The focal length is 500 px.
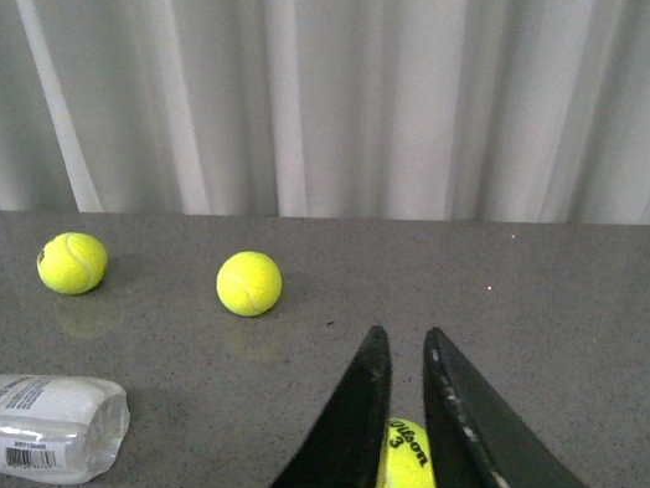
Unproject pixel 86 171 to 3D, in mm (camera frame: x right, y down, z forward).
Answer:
(-326, -99, 691)

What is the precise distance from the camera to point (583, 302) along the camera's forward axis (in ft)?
1.782

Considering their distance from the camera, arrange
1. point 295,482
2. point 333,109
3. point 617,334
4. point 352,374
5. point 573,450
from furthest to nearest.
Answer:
point 333,109 > point 617,334 > point 573,450 > point 352,374 > point 295,482

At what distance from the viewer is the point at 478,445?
6.7 cm

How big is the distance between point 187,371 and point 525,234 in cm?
47.0

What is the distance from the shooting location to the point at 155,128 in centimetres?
68.6

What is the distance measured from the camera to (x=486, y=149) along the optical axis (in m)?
0.676

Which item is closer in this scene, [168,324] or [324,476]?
[324,476]

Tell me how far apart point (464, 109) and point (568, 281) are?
25.1cm

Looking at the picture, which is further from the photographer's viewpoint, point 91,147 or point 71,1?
point 91,147

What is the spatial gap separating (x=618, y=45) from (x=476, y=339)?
1.347 ft

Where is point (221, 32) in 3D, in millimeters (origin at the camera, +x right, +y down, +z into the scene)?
(-125, -257, 599)

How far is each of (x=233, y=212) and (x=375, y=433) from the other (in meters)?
0.683

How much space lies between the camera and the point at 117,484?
0.377 metres

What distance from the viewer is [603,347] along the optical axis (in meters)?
0.484

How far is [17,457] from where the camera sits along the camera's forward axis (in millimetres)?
327

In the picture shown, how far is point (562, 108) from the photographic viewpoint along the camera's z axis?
0.606 meters

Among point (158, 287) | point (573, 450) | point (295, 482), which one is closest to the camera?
point (295, 482)

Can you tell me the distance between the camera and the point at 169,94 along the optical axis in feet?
2.063

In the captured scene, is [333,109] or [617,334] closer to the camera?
[617,334]

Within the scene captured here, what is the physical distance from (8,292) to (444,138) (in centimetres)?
55.4

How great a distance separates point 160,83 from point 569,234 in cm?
58.2

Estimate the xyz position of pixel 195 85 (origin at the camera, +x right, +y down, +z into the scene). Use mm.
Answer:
(-159, -196, 613)
